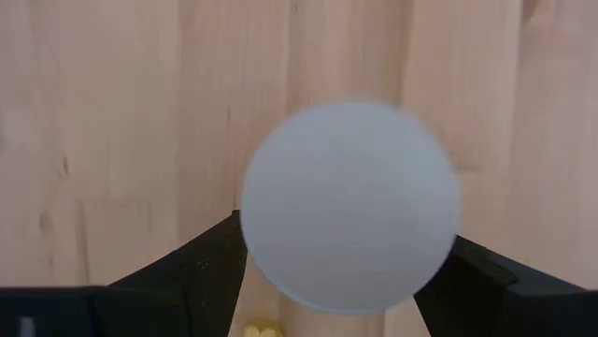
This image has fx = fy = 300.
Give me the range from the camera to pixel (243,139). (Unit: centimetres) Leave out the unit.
12.8

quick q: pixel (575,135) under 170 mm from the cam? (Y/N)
Y

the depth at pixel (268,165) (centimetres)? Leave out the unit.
6.4

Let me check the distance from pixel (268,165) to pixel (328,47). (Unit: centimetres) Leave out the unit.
8.0

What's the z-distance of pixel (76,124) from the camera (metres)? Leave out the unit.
0.132

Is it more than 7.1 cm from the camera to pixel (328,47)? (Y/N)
Y

